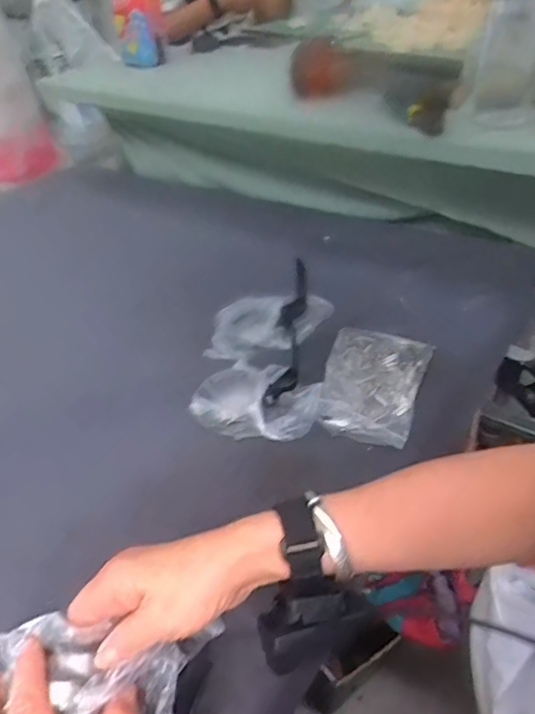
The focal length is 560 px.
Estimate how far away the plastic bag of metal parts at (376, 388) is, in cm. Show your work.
Endpoints: (388, 334), (355, 440)
Actual size ≈ 11.8 cm
Apparent size = sqrt((388 - 355)^2 + (440 - 334)^2) = 111 px
Distance from the camera = focal length * actual size / apparent size = 560 * 11.8 / 111 = 59.5 cm
